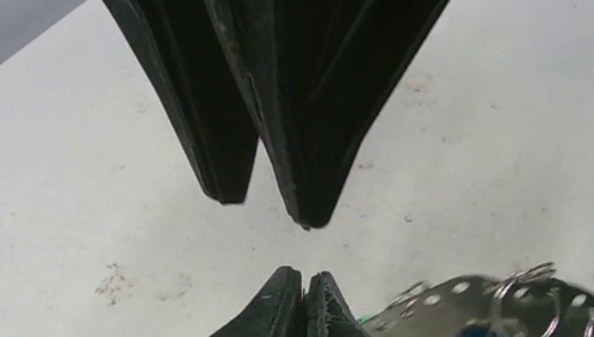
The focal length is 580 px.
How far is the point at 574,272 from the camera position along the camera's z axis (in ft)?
1.09

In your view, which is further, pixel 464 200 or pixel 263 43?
pixel 464 200

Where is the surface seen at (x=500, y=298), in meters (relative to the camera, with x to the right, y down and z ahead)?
(0.119, 0.076, 0.328)

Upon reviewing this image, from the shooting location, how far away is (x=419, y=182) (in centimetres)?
41.5

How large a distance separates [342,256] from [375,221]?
3.6 centimetres

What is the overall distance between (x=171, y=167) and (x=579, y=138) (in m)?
0.32

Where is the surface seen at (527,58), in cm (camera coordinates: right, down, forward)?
(20.1, -9.5, 50.4)

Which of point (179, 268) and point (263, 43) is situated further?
point (179, 268)

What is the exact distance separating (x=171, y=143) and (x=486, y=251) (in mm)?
283

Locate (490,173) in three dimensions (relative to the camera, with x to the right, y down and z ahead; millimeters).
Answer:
(138, 4, 408)

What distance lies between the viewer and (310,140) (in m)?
0.15

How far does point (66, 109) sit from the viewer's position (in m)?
0.59

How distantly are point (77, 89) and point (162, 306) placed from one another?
324 millimetres

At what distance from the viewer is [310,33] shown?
146 millimetres

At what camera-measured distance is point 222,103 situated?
0.589 ft

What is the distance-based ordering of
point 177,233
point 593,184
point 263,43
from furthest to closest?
point 177,233 → point 593,184 → point 263,43

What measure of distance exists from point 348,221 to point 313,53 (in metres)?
0.26

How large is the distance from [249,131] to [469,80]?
1.152ft

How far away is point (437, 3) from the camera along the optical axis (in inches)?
6.28

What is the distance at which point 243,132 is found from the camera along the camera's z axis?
188 mm

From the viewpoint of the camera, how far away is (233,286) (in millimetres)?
376

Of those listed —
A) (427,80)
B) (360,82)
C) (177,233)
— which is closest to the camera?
(360,82)
